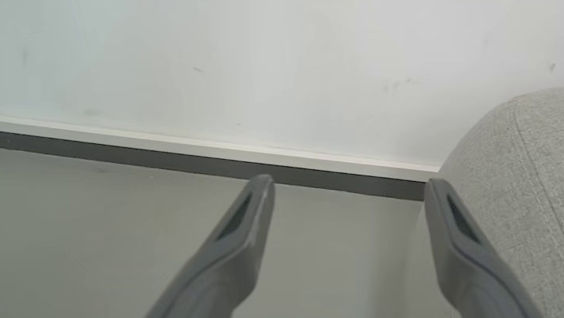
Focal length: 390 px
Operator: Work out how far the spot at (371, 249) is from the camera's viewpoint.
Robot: 55.4 cm
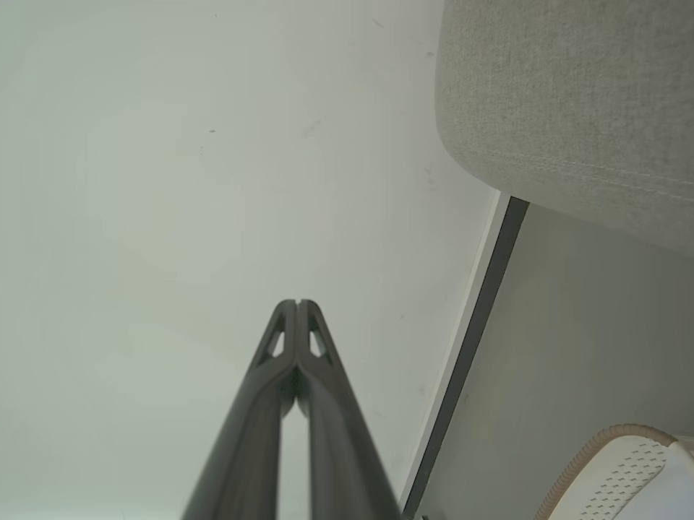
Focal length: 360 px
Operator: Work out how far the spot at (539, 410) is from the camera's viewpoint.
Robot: 64.7 cm
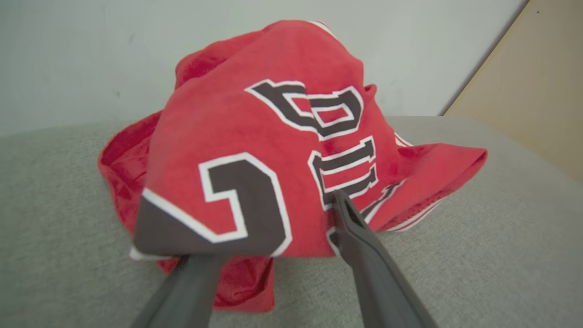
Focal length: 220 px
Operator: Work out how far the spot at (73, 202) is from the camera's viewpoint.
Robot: 11.0 cm
